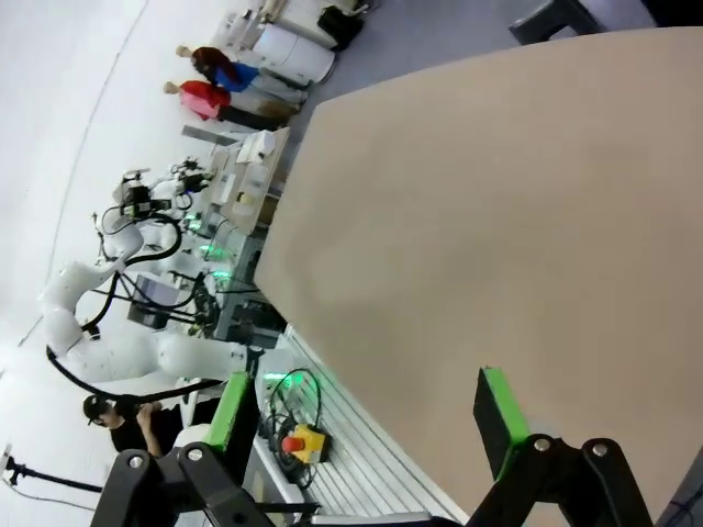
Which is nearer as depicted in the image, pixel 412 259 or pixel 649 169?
pixel 649 169

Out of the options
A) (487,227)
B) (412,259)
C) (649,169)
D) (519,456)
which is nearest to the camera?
(519,456)

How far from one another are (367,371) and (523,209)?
1.122 ft

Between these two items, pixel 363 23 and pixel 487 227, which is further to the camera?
pixel 363 23

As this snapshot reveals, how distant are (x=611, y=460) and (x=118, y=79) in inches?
232.40

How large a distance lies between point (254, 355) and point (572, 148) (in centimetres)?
93.5

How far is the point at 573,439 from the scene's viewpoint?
1.034 feet

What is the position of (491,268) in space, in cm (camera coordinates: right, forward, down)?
(16.8, 46.5, -0.3)

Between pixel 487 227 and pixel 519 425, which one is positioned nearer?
pixel 519 425

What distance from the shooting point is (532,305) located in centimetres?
40.2

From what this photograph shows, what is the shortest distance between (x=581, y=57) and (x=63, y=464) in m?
3.866

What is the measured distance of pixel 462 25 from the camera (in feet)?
7.285

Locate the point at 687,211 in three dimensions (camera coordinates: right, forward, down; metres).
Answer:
(0.305, 0.270, -0.055)

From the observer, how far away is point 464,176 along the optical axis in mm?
546

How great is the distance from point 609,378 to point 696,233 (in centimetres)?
15.7

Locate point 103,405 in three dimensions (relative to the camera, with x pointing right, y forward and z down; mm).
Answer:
(-1699, 2229, 917)

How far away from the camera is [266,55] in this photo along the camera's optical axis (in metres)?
4.054

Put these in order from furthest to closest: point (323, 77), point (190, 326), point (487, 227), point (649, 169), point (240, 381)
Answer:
point (323, 77) → point (190, 326) → point (487, 227) → point (649, 169) → point (240, 381)

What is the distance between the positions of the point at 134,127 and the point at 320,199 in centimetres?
494.6

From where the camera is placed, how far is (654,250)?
11.62 inches

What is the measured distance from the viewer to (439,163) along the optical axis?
60.3 cm

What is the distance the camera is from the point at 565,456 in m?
0.089

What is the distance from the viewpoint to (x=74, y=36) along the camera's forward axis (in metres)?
3.738
